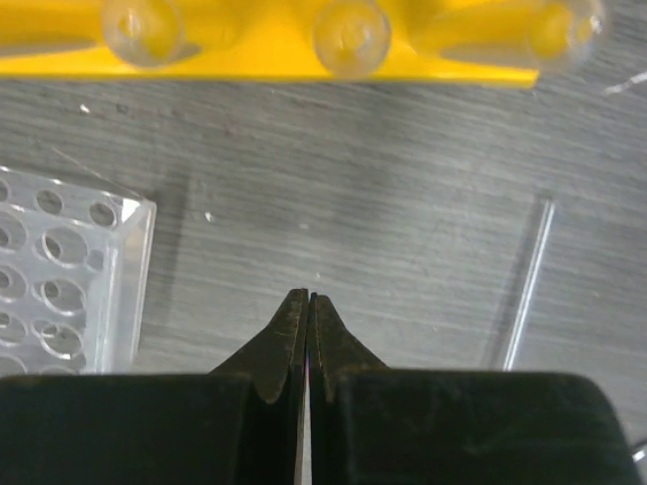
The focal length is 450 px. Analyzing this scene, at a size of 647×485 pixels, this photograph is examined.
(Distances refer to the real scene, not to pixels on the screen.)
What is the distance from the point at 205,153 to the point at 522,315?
0.15 m

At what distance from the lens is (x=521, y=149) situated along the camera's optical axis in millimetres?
165

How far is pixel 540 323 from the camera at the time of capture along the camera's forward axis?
19.9 centimetres

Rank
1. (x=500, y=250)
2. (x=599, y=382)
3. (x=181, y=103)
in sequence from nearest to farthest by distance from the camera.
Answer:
(x=181, y=103)
(x=500, y=250)
(x=599, y=382)

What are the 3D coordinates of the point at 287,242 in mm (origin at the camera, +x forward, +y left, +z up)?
(177, 14, 0)

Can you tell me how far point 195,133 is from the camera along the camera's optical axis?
158 mm

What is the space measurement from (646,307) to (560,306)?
3.9 centimetres

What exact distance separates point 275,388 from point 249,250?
0.362 ft

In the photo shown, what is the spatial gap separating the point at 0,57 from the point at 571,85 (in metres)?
0.17

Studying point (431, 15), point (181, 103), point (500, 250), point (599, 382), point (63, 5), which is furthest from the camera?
point (599, 382)

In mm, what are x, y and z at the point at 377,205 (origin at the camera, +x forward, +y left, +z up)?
(172, -21, 14)

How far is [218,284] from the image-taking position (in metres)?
0.18

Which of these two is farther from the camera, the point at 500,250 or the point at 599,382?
the point at 599,382

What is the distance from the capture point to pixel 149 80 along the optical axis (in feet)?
0.49

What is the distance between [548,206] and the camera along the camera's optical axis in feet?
0.57

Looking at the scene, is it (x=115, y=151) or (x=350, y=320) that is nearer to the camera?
(x=115, y=151)

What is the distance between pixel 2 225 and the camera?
154 millimetres

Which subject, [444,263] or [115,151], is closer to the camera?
[115,151]

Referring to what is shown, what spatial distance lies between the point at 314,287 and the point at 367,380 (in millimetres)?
151

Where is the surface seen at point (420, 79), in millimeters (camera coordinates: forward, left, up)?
(142, -30, 51)

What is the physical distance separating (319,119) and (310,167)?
0.057ft

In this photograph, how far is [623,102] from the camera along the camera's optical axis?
0.16m

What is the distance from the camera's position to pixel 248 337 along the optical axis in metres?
0.20
